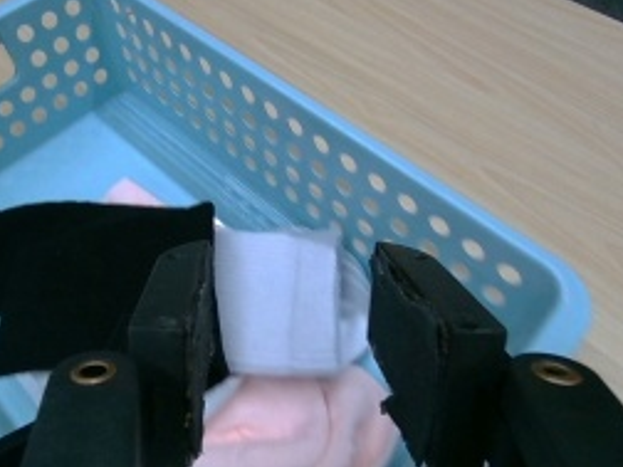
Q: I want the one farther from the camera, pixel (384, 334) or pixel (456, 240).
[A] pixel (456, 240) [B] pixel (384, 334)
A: A
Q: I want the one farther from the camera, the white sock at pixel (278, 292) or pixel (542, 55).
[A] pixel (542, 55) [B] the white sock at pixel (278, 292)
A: A
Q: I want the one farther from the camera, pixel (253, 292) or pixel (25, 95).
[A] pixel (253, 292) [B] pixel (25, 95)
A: B
